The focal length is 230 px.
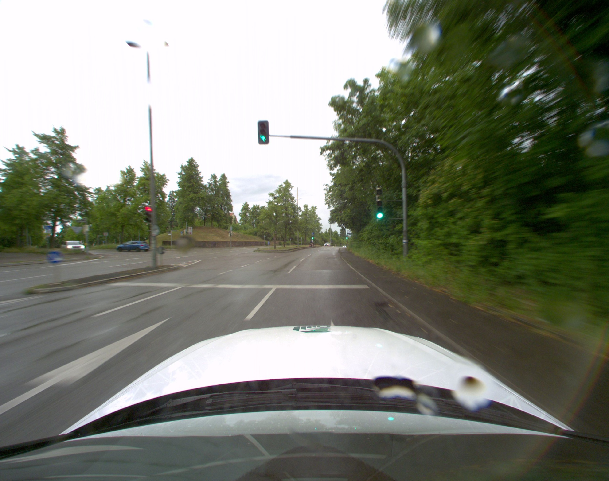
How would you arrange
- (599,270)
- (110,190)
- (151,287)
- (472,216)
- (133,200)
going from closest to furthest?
1. (599,270)
2. (472,216)
3. (151,287)
4. (133,200)
5. (110,190)

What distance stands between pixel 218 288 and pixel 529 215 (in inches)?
333

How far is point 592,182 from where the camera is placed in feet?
12.3

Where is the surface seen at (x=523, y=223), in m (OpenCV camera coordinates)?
(5.60, -0.40, 5.94)

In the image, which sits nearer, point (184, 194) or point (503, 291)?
point (503, 291)

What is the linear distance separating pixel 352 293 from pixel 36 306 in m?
7.66

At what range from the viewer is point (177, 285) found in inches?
311

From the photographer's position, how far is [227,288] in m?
7.43

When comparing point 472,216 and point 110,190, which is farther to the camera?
point 110,190

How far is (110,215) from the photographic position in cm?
3688

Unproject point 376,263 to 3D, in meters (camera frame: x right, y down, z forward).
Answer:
(3.81, 1.36, 12.91)

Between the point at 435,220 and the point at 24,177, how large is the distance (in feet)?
141

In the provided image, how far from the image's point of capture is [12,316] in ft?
14.7

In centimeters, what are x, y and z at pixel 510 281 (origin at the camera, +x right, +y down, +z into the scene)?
(473, 97, 534)

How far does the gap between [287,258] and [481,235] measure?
15.6 m

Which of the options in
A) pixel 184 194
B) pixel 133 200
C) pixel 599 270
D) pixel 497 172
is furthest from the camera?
pixel 184 194

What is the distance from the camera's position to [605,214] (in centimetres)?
323

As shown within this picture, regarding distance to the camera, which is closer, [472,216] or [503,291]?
[503,291]

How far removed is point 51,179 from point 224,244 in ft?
81.2

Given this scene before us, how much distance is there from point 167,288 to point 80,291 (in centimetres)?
239

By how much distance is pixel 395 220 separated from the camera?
40.9 feet

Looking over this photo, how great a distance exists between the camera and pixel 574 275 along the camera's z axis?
3600 mm

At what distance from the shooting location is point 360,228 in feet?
92.6
